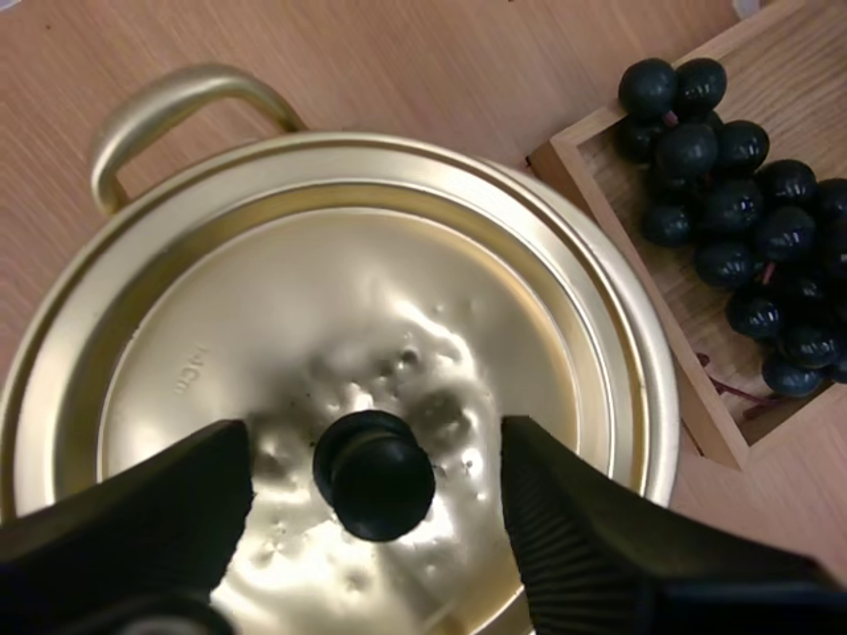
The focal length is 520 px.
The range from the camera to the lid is 0.138 m.
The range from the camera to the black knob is 0.114 m.
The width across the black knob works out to 0.023 m.
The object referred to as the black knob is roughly 0.033 m long.
